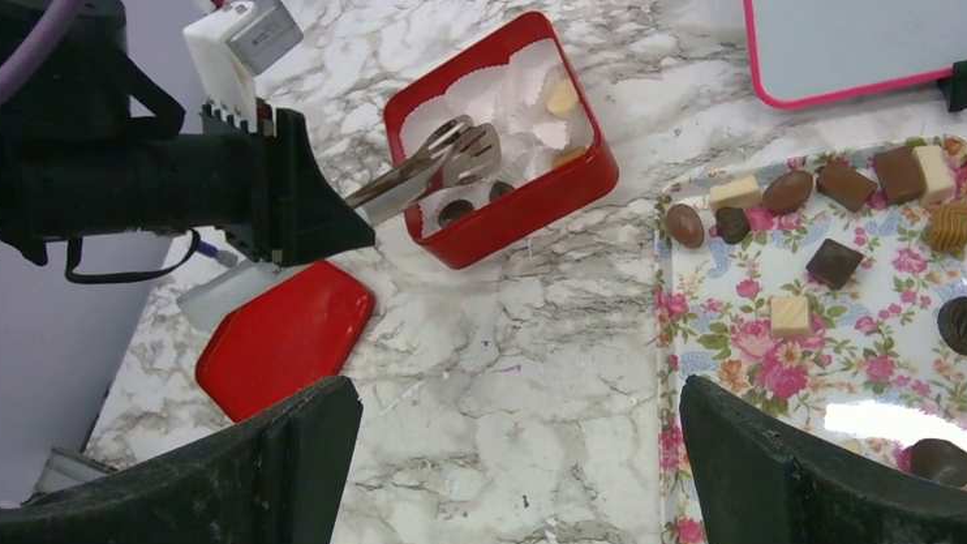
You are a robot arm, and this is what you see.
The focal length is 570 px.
To move the floral tray at (868,384) off the picture by the shortest route, should it be slid left or right?
Right.

In an image editor, if I drag the dark round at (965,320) horizontally until it overlaps the gripper, which direction, right or left, do I drag?
Left.

